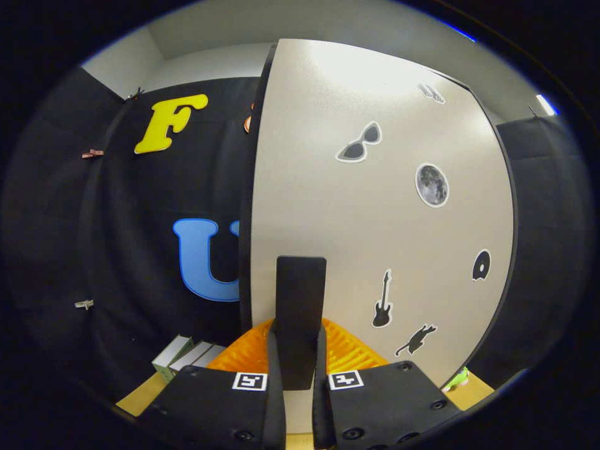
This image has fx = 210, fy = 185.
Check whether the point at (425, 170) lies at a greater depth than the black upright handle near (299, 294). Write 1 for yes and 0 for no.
1
